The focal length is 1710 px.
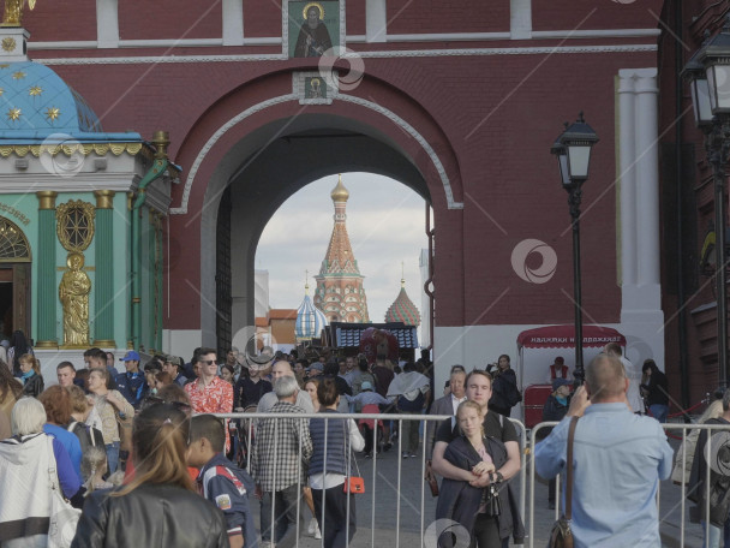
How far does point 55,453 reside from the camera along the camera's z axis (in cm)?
1026

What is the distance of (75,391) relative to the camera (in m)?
11.4

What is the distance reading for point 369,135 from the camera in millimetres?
31636

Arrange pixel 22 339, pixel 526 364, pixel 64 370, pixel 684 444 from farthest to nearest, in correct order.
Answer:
pixel 526 364, pixel 22 339, pixel 64 370, pixel 684 444

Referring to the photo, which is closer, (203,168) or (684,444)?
(684,444)

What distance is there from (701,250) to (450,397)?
650 inches

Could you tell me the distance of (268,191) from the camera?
124ft

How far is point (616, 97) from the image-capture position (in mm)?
29867

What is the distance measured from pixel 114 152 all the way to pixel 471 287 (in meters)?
7.37

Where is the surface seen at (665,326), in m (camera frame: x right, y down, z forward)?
(5.34, 0.93, 30.50)

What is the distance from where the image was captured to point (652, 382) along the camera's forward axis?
24577 mm

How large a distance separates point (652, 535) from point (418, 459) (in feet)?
52.5

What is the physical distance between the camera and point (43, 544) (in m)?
10.0

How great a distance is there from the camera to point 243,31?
30237 mm

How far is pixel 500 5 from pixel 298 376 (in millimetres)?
10628

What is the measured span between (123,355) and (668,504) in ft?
38.6

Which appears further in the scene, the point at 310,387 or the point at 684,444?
the point at 310,387

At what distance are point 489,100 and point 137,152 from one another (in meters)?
7.21

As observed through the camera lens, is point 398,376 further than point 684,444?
Yes

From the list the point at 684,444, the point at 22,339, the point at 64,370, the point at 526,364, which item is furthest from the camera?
the point at 526,364

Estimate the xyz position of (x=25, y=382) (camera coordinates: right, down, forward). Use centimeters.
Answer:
(-342, 110, 1716)

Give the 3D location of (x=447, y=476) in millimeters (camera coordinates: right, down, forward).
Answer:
(527, 1296, 10962)

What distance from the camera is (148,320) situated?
2789 cm
